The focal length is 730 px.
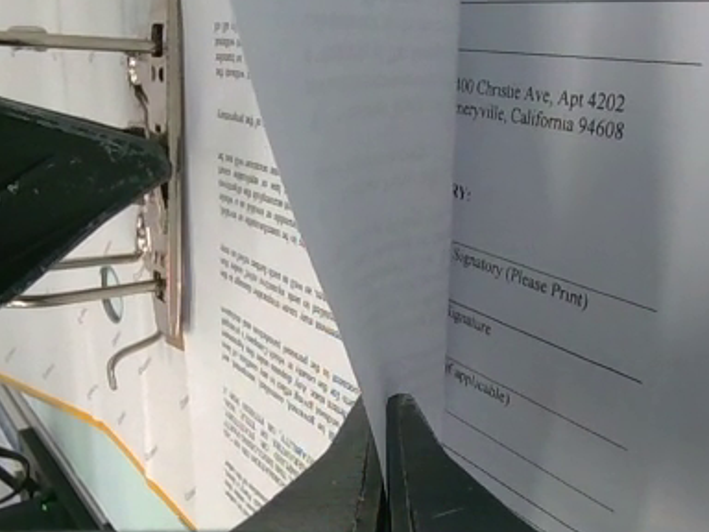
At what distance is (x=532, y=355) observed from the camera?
144mm

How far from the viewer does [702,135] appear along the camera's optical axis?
0.11 m

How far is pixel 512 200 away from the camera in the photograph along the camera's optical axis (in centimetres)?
14.3

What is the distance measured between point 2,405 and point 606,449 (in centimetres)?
59.0

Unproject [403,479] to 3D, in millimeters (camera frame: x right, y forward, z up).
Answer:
(6, 96, -29)

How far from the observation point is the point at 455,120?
5.98 inches

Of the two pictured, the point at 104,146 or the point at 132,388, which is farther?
the point at 132,388

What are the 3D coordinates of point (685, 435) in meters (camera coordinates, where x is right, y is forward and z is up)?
(0.056, 0.119, -0.029)

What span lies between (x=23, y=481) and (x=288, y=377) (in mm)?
384

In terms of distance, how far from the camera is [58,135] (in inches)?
8.42

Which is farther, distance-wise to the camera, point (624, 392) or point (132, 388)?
point (132, 388)

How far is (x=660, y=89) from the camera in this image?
0.382 feet

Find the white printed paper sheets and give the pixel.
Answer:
(349, 139)

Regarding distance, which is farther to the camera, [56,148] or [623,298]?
[56,148]

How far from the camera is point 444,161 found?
0.15 meters

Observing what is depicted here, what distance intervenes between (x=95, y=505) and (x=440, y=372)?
0.35m

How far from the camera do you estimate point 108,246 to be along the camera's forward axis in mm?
336

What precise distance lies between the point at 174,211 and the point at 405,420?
16.2cm
